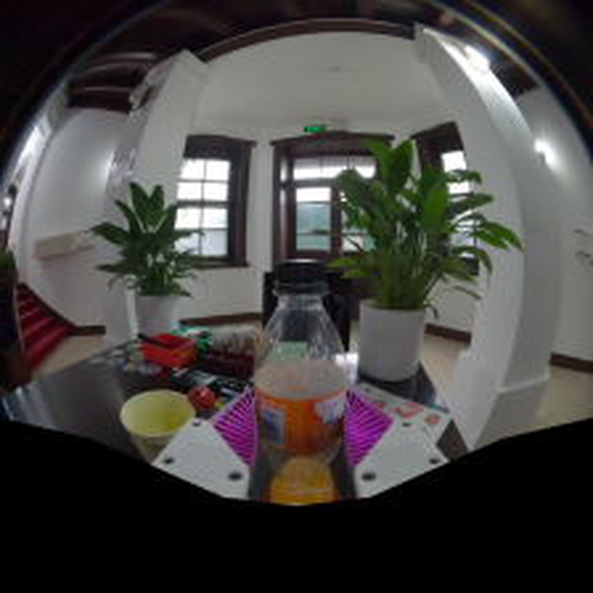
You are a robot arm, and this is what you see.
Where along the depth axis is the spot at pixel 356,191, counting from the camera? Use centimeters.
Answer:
49.5 centimeters
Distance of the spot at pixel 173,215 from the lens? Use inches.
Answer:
23.9 inches
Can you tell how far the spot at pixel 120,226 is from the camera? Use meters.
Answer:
1.068 meters
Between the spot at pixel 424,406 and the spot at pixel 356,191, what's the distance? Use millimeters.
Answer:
483 millimeters
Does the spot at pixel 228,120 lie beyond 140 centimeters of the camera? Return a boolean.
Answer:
true
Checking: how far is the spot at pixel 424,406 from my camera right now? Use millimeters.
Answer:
342 millimeters
